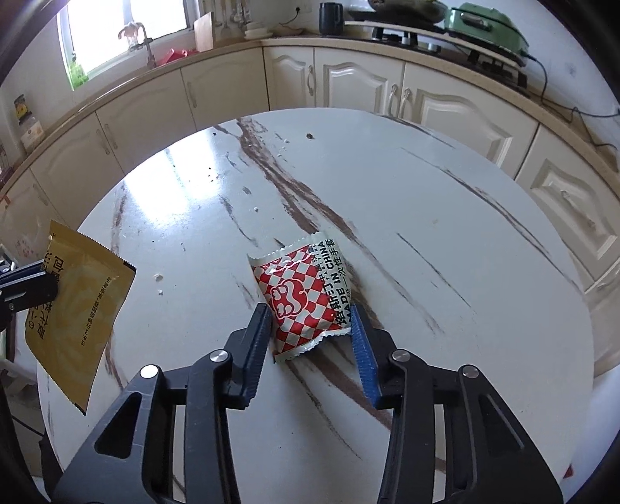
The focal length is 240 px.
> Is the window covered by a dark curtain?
No, bright light is coming through the window.
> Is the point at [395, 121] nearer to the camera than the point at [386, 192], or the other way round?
point at [386, 192]
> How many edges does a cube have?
Twelve edges
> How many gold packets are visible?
Just one
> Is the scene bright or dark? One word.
Bright
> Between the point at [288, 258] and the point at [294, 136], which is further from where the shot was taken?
point at [294, 136]
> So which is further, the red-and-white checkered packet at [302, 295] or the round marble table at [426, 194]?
round marble table
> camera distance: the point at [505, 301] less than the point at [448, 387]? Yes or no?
no
